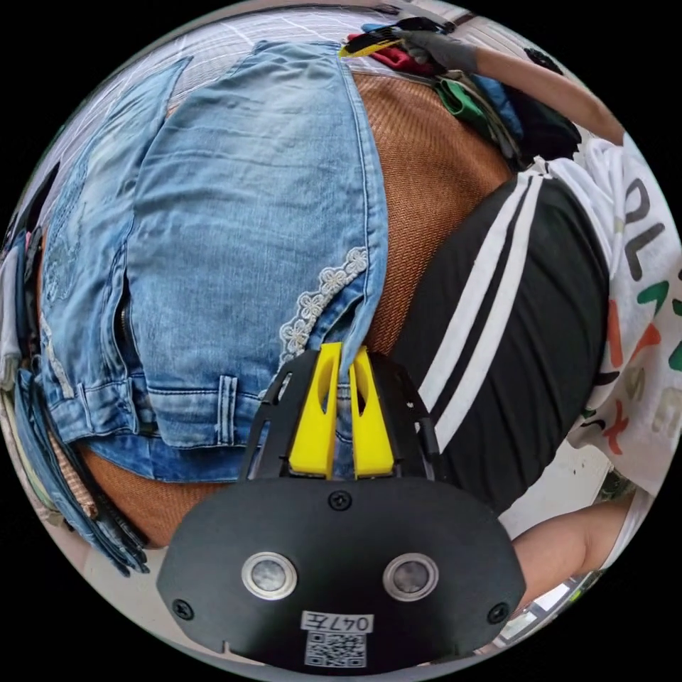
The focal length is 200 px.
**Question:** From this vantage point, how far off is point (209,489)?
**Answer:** 27.7 cm.

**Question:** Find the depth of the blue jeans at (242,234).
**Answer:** 23.4 cm.

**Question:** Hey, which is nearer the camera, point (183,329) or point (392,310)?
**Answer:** Point (183,329).

